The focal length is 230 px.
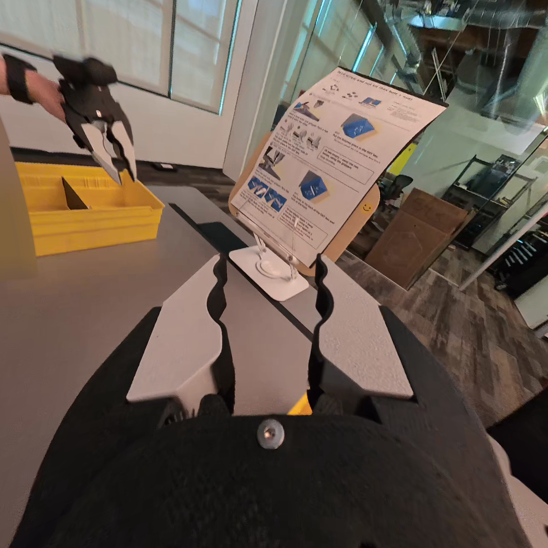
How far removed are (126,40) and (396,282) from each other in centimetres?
365.2

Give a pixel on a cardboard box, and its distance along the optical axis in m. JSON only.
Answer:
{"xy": [415, 237], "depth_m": 2.429}

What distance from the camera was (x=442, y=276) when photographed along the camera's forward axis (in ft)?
11.426

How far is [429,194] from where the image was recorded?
2.269 meters

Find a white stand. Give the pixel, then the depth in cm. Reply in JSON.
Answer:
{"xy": [273, 278], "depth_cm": 65.9}

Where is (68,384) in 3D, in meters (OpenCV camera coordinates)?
(-0.281, 0.151, 0.314)

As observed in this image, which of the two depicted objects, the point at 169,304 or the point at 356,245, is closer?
the point at 169,304

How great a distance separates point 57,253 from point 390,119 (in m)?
0.732

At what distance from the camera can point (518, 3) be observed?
2577 mm

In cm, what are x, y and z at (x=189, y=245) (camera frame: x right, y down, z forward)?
(-24.0, -8.1, 65.2)

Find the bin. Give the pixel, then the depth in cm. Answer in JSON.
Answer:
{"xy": [98, 222], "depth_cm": 48.3}

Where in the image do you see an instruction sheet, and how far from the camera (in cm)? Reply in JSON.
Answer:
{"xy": [326, 154], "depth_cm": 49.5}

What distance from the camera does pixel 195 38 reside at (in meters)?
2.516

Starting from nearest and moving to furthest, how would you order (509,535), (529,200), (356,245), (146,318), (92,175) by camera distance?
(509,535)
(146,318)
(92,175)
(356,245)
(529,200)

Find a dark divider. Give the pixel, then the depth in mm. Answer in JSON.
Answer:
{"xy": [72, 198], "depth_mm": 546}

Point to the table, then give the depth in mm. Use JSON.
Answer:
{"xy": [89, 296], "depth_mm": 424}

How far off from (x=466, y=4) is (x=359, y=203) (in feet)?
14.465

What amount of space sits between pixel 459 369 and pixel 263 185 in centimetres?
219.0

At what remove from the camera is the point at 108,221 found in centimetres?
49.5

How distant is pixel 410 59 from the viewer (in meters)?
4.523

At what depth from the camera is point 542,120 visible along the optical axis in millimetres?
4313

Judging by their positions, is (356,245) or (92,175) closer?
(92,175)

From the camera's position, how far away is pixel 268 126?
3377 mm
